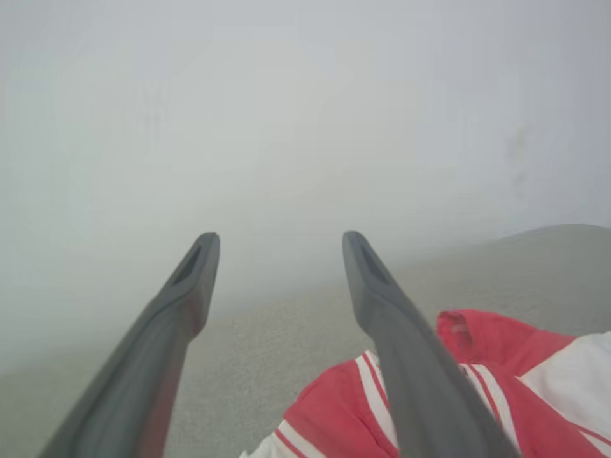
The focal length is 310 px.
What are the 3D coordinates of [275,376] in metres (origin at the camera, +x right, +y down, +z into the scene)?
(-0.030, 0.147, 0.314)

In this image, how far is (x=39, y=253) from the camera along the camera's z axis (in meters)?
0.478

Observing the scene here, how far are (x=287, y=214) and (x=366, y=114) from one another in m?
0.230

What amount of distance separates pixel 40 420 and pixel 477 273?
1.835 ft

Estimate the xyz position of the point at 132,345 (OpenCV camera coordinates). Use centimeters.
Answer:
(-3.7, 2.5, 6.5)

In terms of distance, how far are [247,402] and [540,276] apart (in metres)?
0.430

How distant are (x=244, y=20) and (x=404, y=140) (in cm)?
34.5

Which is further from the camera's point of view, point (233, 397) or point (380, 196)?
point (380, 196)

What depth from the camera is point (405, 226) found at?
2.184 feet

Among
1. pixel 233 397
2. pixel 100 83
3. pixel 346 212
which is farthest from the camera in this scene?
pixel 346 212

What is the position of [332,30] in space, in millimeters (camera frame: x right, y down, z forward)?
(43, -319, 483)

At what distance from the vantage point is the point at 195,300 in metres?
0.082

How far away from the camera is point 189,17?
0.422 meters

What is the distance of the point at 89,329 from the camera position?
0.550 metres

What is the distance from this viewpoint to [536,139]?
2.238 ft

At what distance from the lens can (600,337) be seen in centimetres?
25.9

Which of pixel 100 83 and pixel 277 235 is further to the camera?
pixel 277 235

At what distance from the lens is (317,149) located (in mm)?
547

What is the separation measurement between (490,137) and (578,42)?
0.900 feet

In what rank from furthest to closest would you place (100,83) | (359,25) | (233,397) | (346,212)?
(346,212) → (359,25) → (100,83) → (233,397)

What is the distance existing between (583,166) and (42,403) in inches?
43.71

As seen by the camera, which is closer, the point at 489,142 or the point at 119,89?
the point at 119,89

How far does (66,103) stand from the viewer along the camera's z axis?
0.415m
